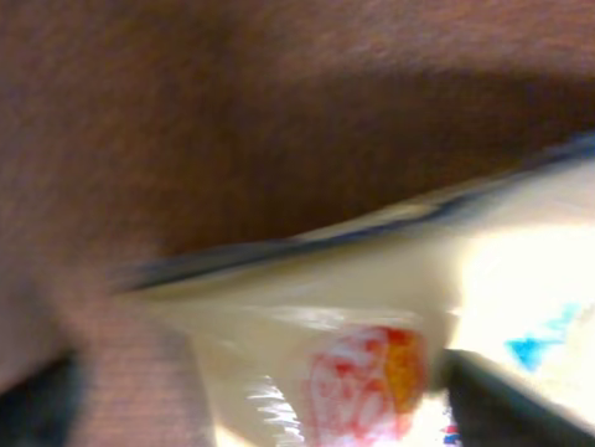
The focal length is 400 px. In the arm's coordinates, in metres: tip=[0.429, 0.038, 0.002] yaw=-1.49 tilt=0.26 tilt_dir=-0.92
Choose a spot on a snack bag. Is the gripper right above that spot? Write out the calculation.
Snack bag: pixel (322, 314)
Spot straight below the gripper: (259, 368)
Offset right in the image ≈ 0.015 m
Offset up in the image ≈ 0.013 m
Image right, in the arm's axes = (cos(yaw), sin(yaw)) = (cos(-1.49), sin(-1.49)) = (0.081, -0.997)
Image up, in the arm's axes = (-sin(yaw), cos(yaw)) = (0.997, 0.081)
Move = offset right × image right + offset up × image up = 0.015 × (0.081, -0.997) + 0.013 × (0.997, 0.081) = (0.014, -0.014) m
Goal = tip + move = (0.429, 0.038) + (0.014, -0.014) = (0.443, 0.024) m
Length of the move = √(0.014² + (-0.014)²) = 0.01980 m
Lined up (within 0.02 m)? 0.01980 < 0.02, so yes
